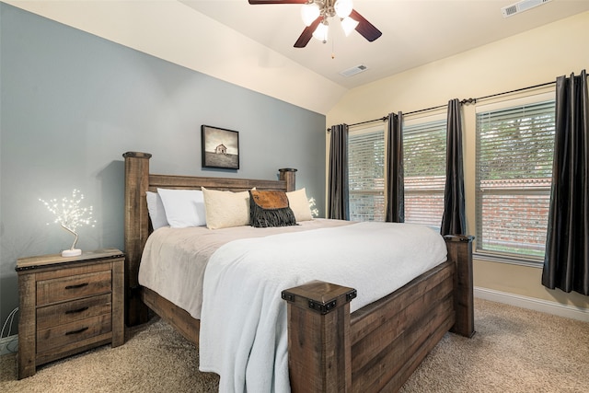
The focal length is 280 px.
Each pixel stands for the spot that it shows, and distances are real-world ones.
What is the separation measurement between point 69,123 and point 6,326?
1608 mm

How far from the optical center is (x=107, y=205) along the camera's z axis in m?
2.50

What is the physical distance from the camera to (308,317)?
2.95 feet

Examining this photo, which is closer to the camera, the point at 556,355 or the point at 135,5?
the point at 556,355

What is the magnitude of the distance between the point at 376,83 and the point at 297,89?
1187 mm

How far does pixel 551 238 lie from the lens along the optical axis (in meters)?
2.64

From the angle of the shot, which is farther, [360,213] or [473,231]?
[360,213]

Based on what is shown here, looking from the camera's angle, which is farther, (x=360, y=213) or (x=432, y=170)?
(x=360, y=213)

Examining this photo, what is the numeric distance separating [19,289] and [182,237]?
981 millimetres

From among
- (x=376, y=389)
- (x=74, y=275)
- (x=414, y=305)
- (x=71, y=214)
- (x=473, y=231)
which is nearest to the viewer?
(x=376, y=389)

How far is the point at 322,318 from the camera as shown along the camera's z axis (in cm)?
87

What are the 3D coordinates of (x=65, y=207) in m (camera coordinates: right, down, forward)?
(-1.88, 0.09, 2.29)

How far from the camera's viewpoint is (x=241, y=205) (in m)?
2.65

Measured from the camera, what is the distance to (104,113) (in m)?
2.49

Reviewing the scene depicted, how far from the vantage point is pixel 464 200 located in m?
3.23

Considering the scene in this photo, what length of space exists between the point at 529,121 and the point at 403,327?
9.16 ft

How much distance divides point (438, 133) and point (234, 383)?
3570mm

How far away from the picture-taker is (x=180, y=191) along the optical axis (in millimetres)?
2611

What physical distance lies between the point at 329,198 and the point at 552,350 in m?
3.08

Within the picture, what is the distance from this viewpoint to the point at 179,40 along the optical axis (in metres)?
2.79

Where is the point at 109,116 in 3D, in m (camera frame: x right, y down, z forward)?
(-1.68, -0.72, 2.51)

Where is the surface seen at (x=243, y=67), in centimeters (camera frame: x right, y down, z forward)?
(-62, -156, 337)

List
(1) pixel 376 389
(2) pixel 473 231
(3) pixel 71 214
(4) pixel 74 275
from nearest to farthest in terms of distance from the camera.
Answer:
1. (1) pixel 376 389
2. (4) pixel 74 275
3. (3) pixel 71 214
4. (2) pixel 473 231
